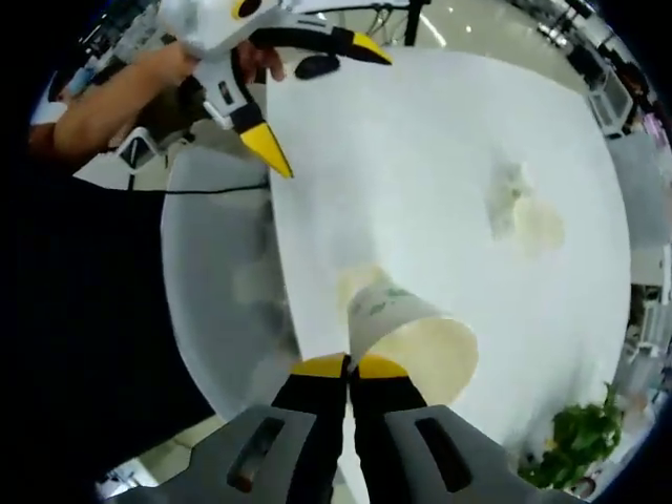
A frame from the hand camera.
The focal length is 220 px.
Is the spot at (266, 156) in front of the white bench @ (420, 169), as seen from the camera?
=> yes
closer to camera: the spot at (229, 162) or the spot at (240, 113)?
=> the spot at (240, 113)
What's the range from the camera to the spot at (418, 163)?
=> 35 centimetres
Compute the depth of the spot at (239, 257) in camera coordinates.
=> 33 centimetres
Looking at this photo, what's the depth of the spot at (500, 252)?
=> 34 centimetres
